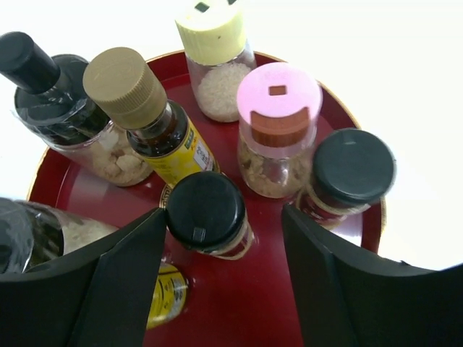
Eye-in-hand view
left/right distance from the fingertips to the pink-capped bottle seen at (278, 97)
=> right 3.0 cm
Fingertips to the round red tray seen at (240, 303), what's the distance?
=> 11.3 cm
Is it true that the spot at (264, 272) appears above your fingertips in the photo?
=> no
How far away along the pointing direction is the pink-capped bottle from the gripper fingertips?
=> 5.1 cm
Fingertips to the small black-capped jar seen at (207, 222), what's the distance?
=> 1.5 cm
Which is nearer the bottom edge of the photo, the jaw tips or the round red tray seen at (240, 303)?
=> the round red tray seen at (240, 303)
